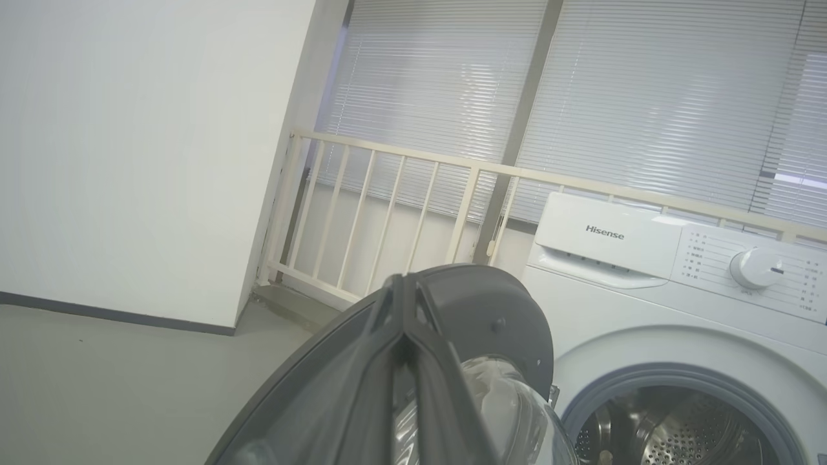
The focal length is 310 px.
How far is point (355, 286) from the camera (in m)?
1.697
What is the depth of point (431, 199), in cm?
162.8
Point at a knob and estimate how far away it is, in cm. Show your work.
Position in the image: (756, 270)
Edge pixels: (751, 249), (761, 288)
Size in pixels = sqrt((761 - 751)**2 + (288 - 249)**2) = 40 px
Physical size ~ 5.3 cm
Distance = focal length * physical size / size in pixels = 310 * 5.3 / 40 = 41.1 cm
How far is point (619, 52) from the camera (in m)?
1.447
